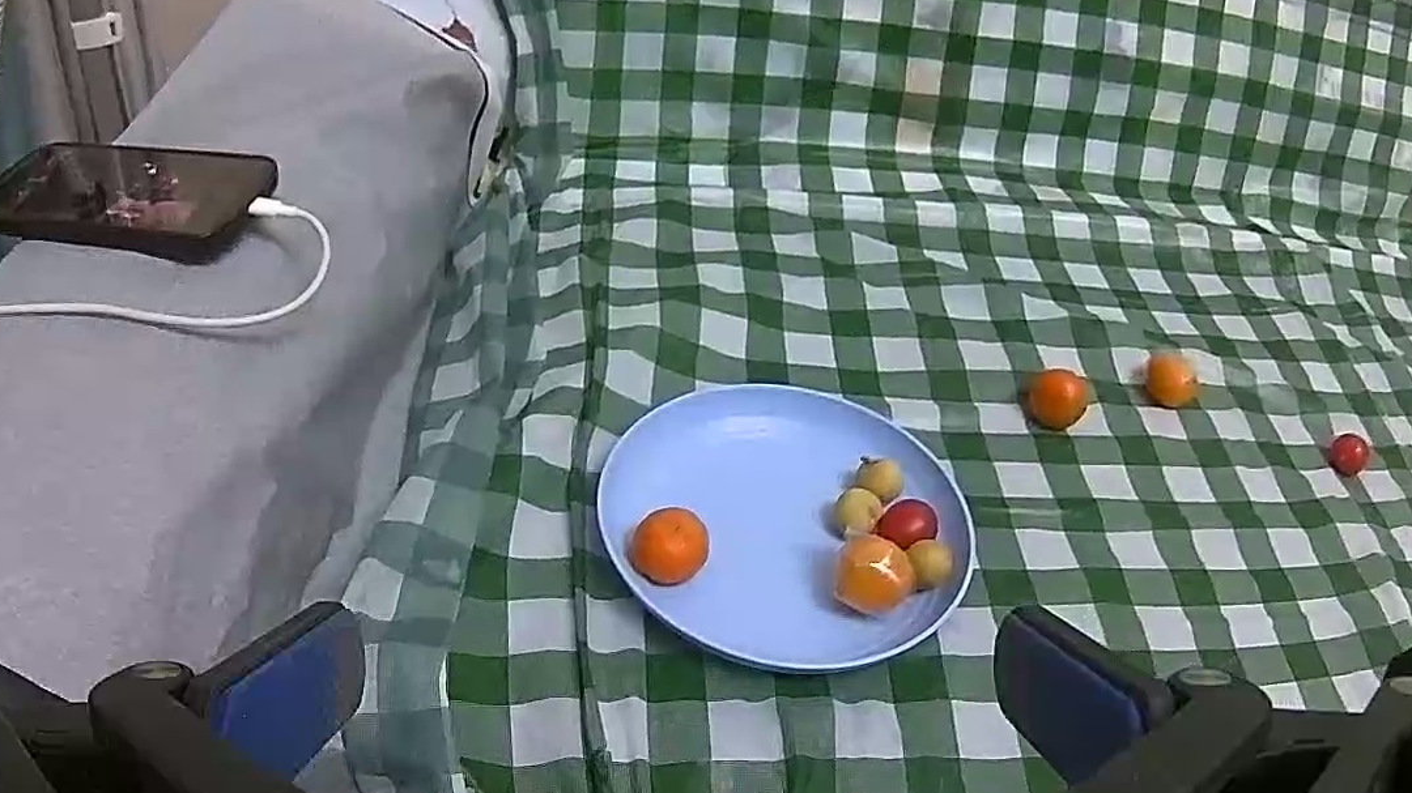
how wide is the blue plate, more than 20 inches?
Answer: nope
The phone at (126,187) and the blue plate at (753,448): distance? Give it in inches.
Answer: 14.2 inches
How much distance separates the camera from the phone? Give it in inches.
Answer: 15.8 inches
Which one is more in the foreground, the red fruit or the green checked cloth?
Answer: the red fruit
